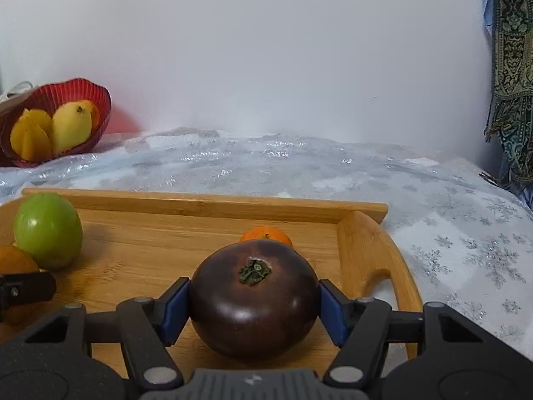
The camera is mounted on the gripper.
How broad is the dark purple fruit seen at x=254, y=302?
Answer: approximately 5.7 cm
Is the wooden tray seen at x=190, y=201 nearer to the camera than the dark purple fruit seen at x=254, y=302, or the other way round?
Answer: the dark purple fruit
